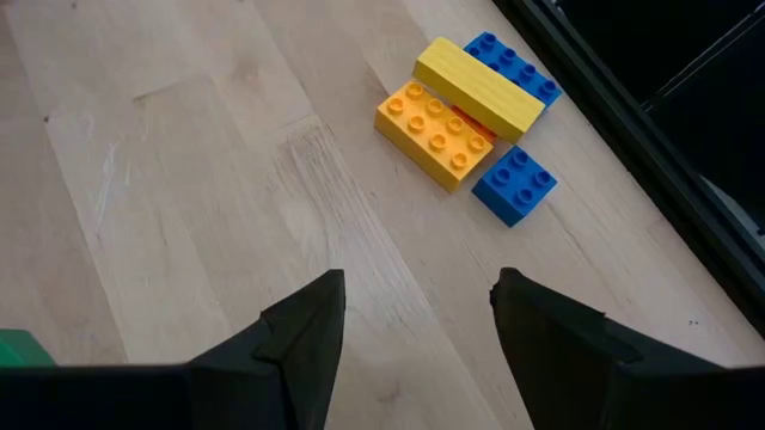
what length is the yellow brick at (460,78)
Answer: 7.1 cm
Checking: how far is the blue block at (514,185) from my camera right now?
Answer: 21.4 cm
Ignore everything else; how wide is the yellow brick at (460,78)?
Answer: 2.8 cm
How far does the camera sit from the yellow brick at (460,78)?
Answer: 21.2 cm
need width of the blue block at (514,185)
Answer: 3.5 cm
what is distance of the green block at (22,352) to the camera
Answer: 16.5 cm
